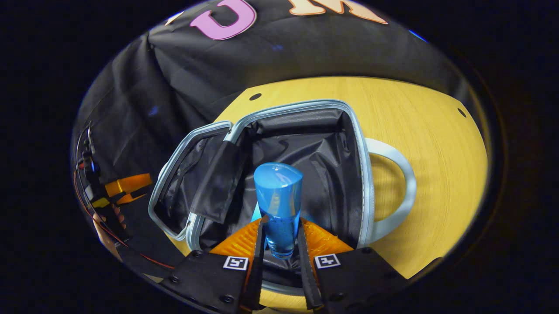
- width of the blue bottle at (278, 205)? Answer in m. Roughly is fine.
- Best guess: 0.03 metres.
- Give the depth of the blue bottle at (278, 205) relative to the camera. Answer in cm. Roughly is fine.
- Its depth is about 9 centimetres.
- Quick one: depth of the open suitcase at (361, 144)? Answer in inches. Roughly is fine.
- Close to 6 inches.
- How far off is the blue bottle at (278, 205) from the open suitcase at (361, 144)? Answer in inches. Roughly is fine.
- About 5 inches apart.
